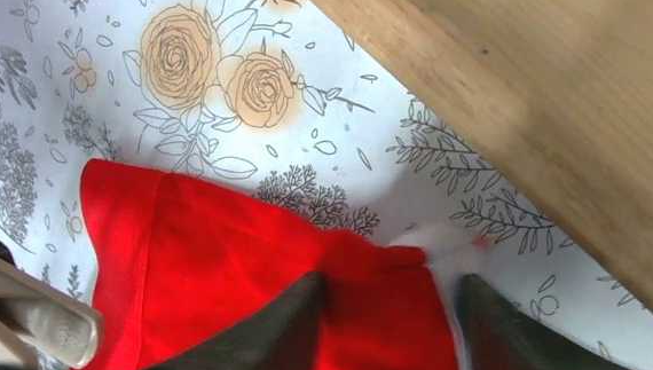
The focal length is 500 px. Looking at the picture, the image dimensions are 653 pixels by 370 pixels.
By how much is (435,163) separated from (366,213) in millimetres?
30

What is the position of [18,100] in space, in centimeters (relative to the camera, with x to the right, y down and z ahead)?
(-14.0, -3.8, 25.2)

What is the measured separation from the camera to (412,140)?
0.16 m

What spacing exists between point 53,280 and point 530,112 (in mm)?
236

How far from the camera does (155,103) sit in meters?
0.21

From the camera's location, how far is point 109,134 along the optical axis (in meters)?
0.23

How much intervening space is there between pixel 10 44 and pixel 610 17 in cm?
25.2

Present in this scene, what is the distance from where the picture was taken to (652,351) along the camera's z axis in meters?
0.13

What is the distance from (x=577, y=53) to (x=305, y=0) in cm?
9.2

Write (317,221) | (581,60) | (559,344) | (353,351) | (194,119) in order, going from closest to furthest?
(559,344) < (581,60) < (353,351) < (317,221) < (194,119)

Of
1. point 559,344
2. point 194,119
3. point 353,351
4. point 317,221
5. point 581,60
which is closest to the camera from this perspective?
point 559,344

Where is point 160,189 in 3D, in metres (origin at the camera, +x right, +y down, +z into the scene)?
(-0.064, 0.002, 0.205)

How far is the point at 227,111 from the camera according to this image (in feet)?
0.64

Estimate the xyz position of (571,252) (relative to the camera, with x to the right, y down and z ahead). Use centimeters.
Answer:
(7.2, 2.0, 13.7)

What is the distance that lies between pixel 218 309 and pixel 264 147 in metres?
0.06

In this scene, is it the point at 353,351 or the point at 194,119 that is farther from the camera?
the point at 194,119

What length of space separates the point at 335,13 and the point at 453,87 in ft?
0.11

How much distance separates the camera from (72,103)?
0.770 ft

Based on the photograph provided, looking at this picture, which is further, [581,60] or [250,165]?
[250,165]

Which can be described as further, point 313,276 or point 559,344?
point 313,276

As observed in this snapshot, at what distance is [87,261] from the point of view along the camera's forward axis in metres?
0.24

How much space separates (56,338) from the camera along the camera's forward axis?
14.3cm

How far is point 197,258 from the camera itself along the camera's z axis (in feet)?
0.64
